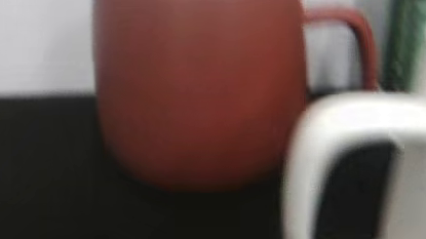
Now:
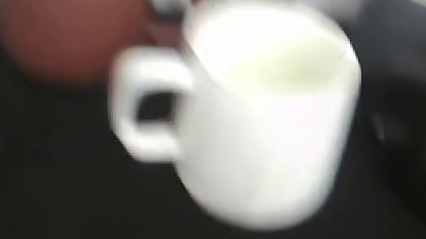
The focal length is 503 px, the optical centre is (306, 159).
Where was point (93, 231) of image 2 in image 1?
out of view
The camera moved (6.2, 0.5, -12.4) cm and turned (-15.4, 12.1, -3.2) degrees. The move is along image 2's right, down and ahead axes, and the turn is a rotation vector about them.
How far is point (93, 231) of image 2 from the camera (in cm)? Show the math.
Match in image 1: out of view, so can't triangulate
Depth ≈ 23.5 cm
